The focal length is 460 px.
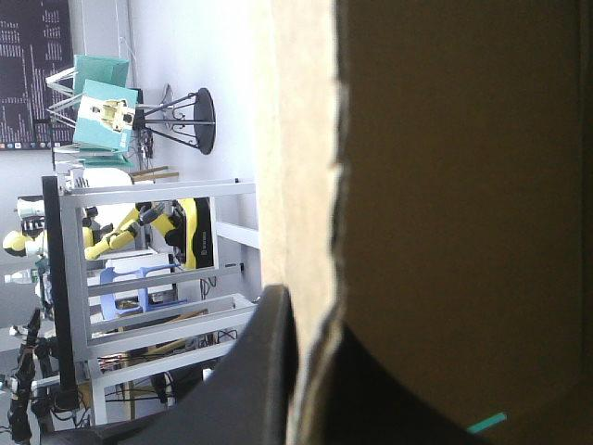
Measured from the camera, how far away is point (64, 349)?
1.504 m

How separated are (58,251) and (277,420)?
1.673 meters

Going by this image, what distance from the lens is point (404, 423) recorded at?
0.203 feet

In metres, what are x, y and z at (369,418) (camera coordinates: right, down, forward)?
(0.010, 0.030, 0.063)

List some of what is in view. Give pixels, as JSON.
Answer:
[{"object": "board", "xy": [445, 185]}]

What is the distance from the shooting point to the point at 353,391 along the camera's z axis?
2.80 inches

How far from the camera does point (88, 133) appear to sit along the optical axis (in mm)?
3032

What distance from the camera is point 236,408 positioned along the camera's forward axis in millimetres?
67

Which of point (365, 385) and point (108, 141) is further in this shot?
point (108, 141)

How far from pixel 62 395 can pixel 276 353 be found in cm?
169.3

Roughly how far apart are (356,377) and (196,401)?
26 millimetres

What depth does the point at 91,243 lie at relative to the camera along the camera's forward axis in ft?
10.062

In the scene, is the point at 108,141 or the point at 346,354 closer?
the point at 346,354

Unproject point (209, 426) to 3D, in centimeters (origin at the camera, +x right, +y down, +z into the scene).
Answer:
(-1.1, 3.0, 6.1)

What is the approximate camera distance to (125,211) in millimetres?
3170

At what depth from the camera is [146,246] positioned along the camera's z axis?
367.0 cm

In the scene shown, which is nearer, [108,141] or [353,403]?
[353,403]

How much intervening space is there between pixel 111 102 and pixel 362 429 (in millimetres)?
3339
